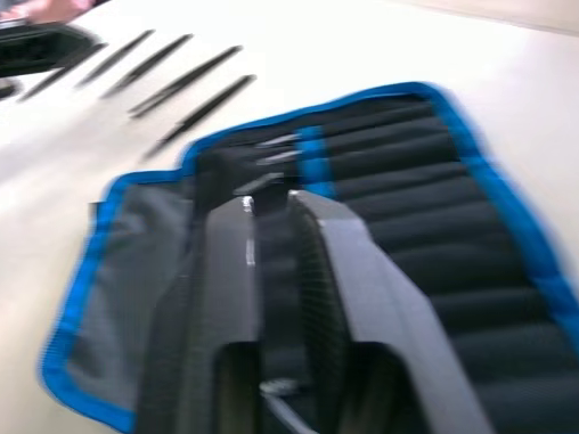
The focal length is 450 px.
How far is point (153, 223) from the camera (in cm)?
25.8
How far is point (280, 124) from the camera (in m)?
0.289
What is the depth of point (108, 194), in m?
0.287
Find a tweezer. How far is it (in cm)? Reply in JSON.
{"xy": [174, 88], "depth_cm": 38.7}
